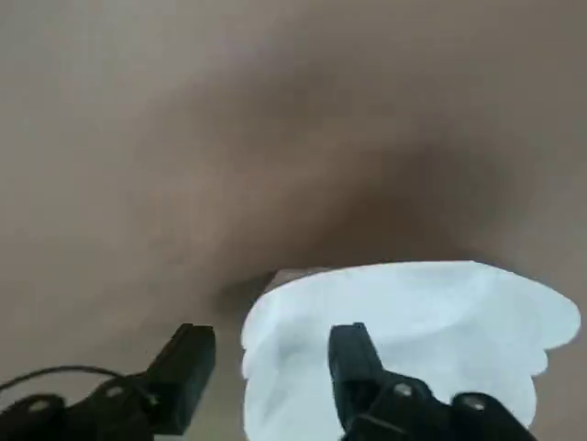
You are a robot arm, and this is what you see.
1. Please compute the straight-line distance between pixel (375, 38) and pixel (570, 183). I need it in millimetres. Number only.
119
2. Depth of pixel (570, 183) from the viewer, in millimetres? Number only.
169
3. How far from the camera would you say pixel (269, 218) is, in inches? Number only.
6.5
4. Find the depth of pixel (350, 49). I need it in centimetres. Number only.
13.6
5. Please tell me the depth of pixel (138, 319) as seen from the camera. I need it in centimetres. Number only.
18.7
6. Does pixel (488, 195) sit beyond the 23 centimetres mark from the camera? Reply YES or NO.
NO
